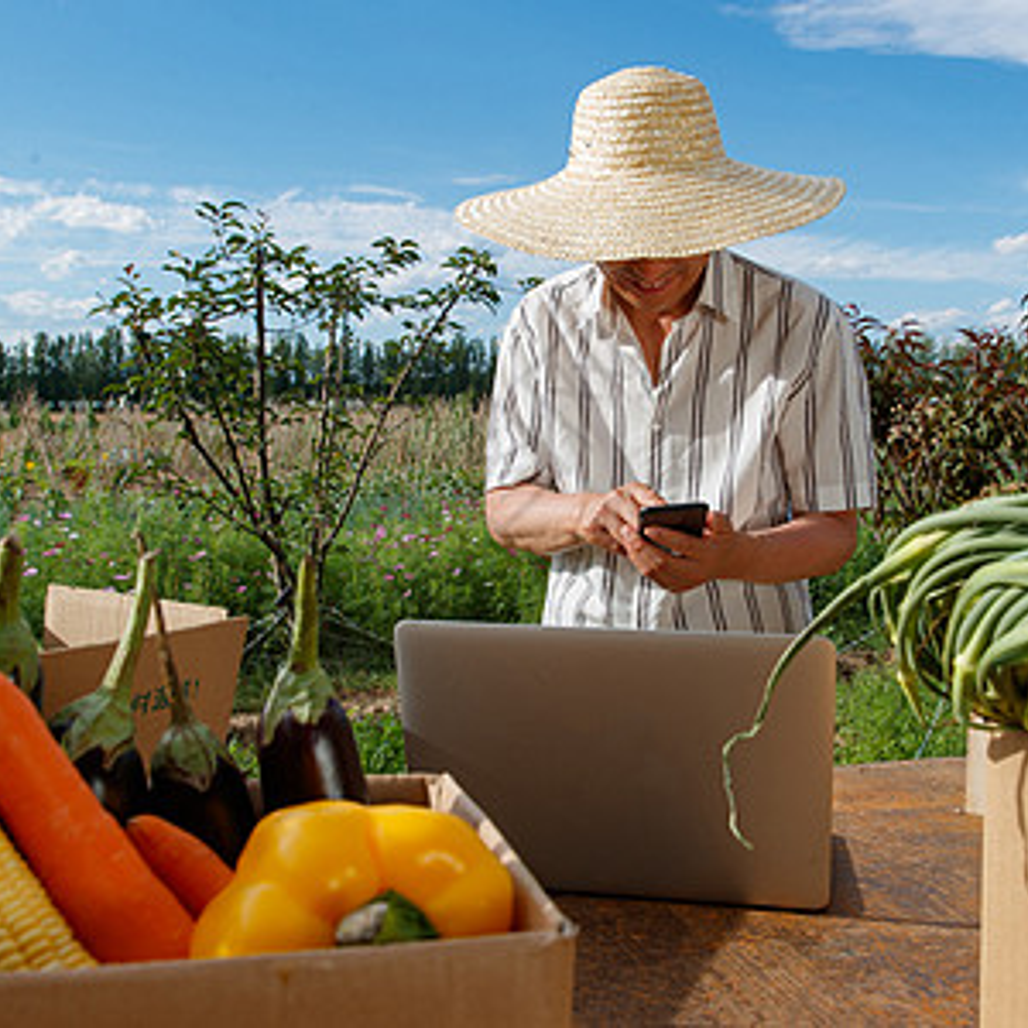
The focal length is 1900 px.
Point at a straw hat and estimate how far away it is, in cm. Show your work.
Position in the image: (649, 183)
Edges: (457, 207), (837, 179)
Size in pixels = √((837 - 457)² + (207 - 179)²) = 381 px
Real size ≈ 43.3 cm
Distance from the camera = focal length × real size / size in pixels = 1900 × 43.3 / 381 = 215.9 cm
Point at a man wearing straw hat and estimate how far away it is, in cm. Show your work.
Position in the image: (669, 378)
Edges: (628, 70), (711, 625)
Size in pixels = √((711 - 628)² + (625 - 70)²) = 561 px
Real size ≈ 65.6 cm
Distance from the camera = focal length × real size / size in pixels = 1900 × 65.6 / 561 = 222.2 cm
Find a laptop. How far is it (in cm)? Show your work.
Position in the image: (632, 755)
Edges: (399, 687), (830, 813)
Size in pixels = √((830 - 399)² + (813 - 687)²) = 449 px
Real size ≈ 36.2 cm
Distance from the camera = focal length × real size / size in pixels = 1900 × 36.2 / 449 = 153.2 cm
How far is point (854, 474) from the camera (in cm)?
218.3
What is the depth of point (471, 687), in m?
1.55
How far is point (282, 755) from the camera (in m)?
1.17
